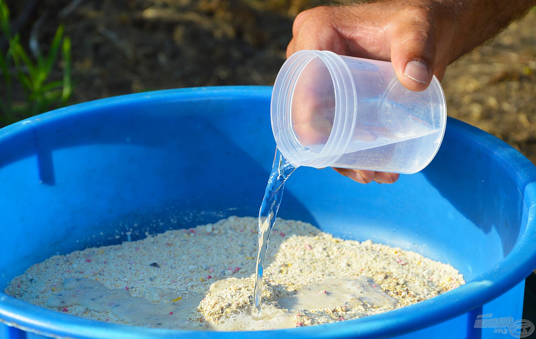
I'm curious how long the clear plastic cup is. At full length, the clear plastic cup measures close to 3.9 in.
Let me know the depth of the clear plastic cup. Relative to the camera, the clear plastic cup sits at a depth of 18.3 in.
